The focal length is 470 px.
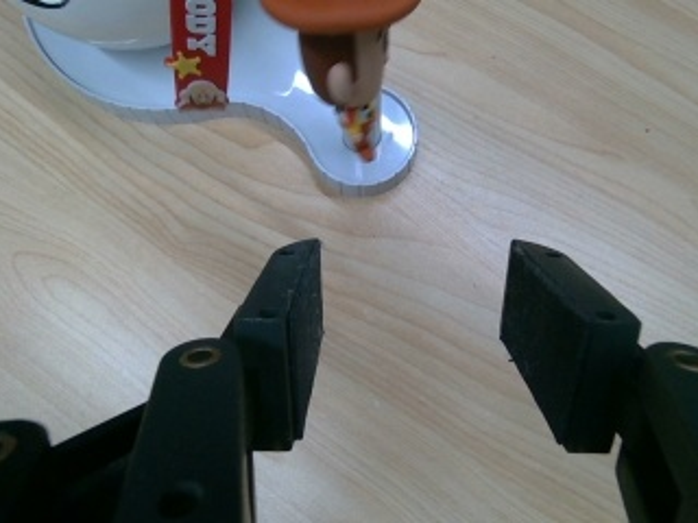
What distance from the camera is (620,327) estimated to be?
72 mm

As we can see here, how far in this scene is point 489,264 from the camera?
0.242 m

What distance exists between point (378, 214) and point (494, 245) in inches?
2.46

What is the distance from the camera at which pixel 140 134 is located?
0.265m

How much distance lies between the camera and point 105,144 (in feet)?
0.868

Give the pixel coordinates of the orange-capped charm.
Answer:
[347, 42]

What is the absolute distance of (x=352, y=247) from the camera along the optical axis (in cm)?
24.7

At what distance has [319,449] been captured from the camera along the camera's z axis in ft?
0.748

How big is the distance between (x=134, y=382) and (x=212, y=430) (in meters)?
0.205

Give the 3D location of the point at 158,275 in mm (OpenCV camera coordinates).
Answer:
(-98, 7, 249)

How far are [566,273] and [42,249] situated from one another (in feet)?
0.855

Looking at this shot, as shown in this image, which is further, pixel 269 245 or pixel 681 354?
pixel 269 245

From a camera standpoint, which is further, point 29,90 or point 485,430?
point 29,90

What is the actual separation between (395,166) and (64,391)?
0.199 meters

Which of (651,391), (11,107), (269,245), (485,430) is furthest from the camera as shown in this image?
(11,107)

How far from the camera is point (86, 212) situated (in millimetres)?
257

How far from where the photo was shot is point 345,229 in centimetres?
24.9

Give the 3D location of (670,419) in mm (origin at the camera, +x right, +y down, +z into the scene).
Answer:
(42, 21, 59)
